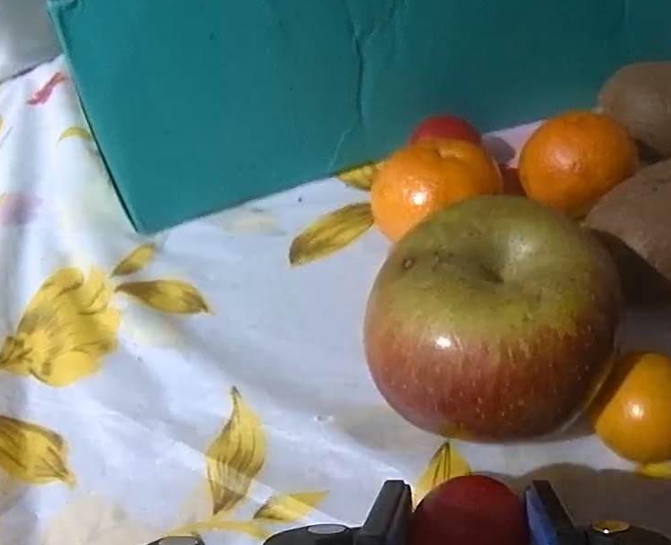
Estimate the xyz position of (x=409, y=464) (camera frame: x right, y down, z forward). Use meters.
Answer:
(0.020, 0.054, 0.185)

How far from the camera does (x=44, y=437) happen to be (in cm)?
21.5

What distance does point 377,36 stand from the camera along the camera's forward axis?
0.248 metres

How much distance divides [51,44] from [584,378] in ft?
1.451

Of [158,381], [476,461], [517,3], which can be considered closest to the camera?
[476,461]

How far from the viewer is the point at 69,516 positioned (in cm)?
19.3

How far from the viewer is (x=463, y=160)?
22.7 cm

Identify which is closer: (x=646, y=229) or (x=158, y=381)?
(x=646, y=229)

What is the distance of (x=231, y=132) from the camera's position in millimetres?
259

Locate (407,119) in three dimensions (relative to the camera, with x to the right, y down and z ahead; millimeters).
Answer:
(28, -64, 277)

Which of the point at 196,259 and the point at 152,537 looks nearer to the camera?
the point at 152,537

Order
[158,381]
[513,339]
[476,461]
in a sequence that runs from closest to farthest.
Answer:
[513,339]
[476,461]
[158,381]

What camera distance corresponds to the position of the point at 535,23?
260 mm

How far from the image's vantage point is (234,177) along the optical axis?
274 mm

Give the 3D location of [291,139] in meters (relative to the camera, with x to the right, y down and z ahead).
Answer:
(-0.019, -0.053, 0.269)

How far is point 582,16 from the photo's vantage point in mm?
262

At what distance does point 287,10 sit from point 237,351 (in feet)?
0.396

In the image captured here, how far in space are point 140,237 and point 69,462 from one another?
105mm

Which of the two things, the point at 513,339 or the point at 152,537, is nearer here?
the point at 513,339

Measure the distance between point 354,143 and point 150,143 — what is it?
0.083m

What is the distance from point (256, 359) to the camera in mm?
224

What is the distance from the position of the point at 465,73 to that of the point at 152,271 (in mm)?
148

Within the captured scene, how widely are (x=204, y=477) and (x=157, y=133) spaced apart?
13.0cm
